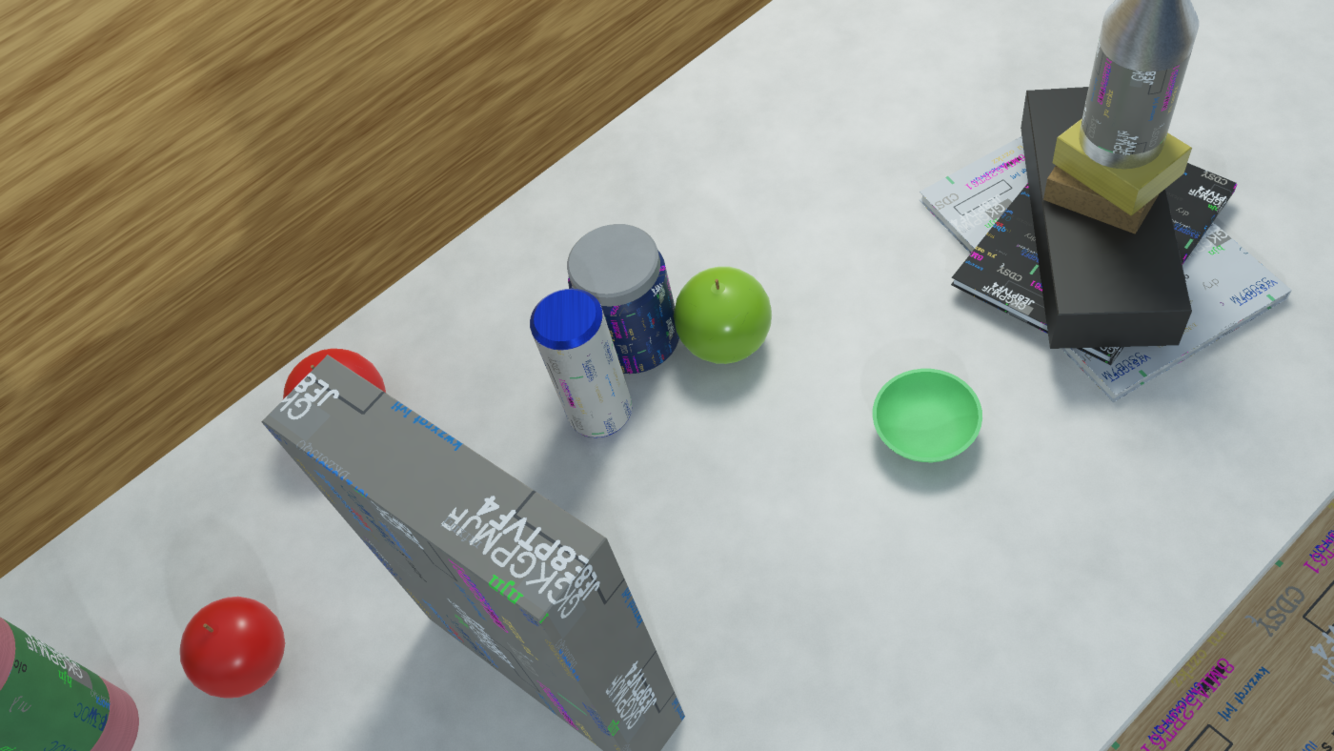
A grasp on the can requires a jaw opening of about 2.0 inches.
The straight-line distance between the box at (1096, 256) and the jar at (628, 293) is 13.8 inches.
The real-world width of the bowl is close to 3.1 inches.
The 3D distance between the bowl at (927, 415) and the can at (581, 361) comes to 10.6 inches.
